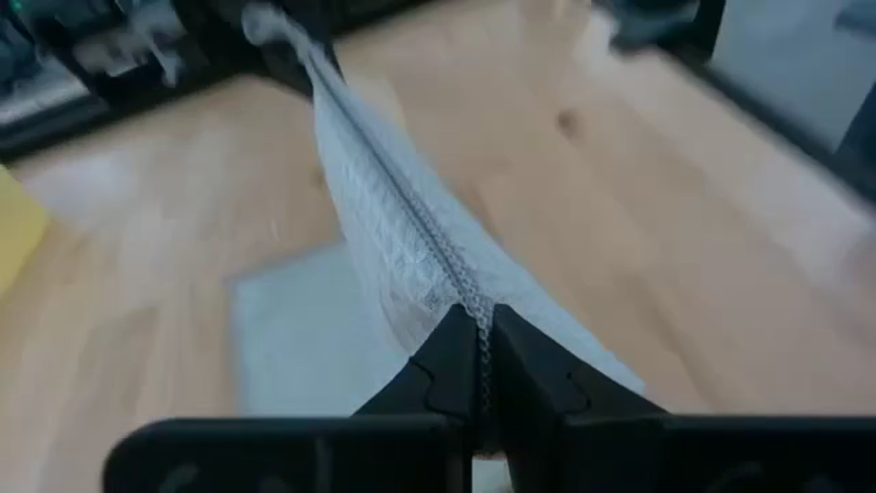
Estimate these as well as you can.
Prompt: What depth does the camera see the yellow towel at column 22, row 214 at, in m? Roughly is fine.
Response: ~0.35 m

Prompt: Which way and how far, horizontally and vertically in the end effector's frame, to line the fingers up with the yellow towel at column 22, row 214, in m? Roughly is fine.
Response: left by 0.35 m; down by 0.04 m

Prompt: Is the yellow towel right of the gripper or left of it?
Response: left

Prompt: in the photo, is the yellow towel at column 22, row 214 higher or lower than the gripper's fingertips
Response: higher

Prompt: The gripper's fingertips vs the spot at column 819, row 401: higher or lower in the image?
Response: higher

